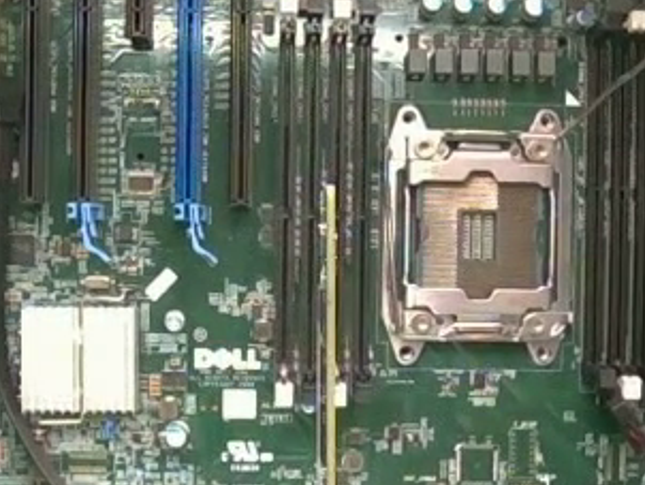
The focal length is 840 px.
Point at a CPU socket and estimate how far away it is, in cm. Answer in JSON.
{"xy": [477, 199], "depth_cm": 33.8}
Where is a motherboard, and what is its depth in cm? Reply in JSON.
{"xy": [340, 248], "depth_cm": 33.6}
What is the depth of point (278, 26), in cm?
33.6
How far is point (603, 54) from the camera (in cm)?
33.9
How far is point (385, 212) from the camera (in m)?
0.338
